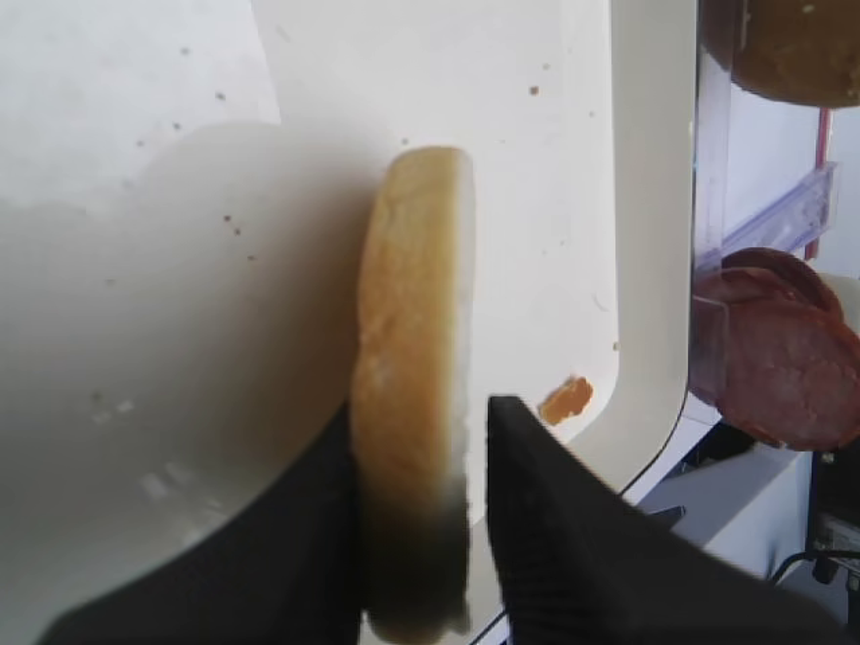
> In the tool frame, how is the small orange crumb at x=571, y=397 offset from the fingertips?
50 mm to the right, then 51 mm down, then 103 mm forward
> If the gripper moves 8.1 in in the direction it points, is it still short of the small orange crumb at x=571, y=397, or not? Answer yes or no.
no
